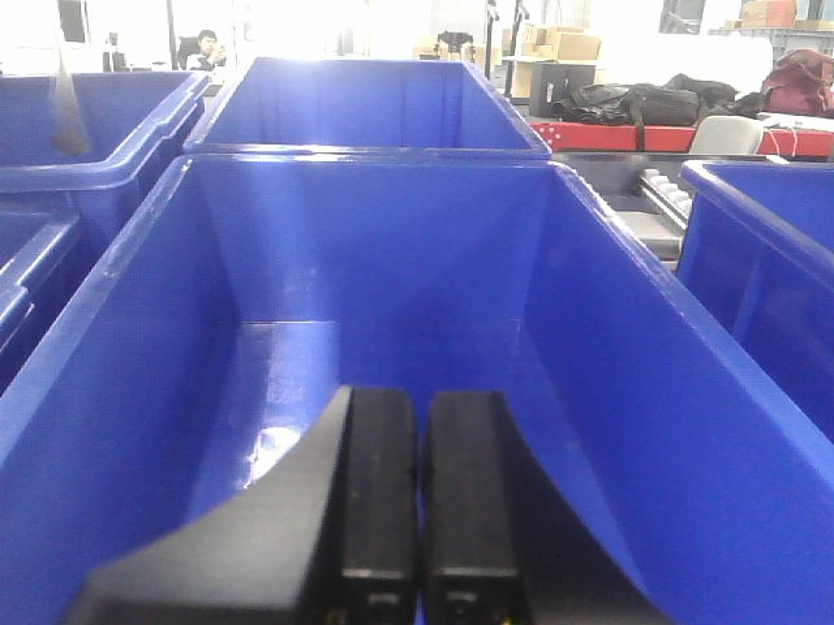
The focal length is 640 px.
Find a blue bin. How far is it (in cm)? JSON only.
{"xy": [400, 110], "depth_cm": 99.2}
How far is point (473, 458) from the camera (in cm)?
9.1
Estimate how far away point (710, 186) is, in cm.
55.5
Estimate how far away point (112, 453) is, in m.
0.351
